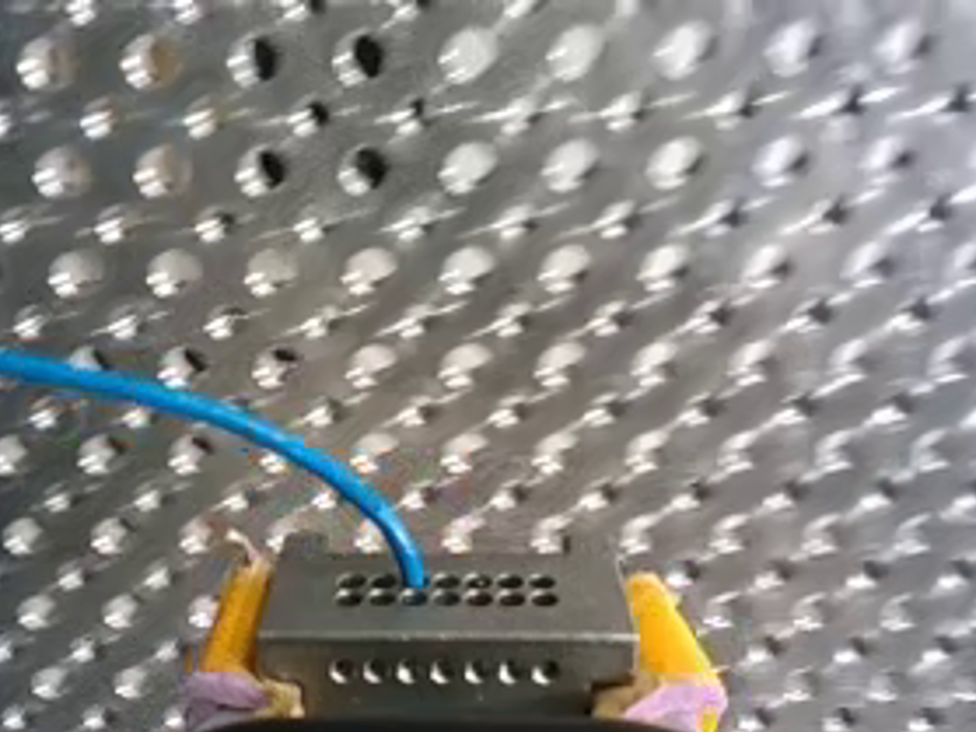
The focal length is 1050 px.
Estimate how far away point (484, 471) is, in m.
0.230
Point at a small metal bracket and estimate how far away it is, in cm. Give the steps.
Position in the image: (494, 642)
Opposite edges: (264, 625), (631, 625)
Size in the image = 631 − 264 = 367 px
Actual size ≈ 4.0 cm
Distance = focal length × actual size / size in the image = 1050 × 4.0 / 367 = 11.4 cm
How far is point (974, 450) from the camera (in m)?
0.223
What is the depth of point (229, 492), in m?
0.234
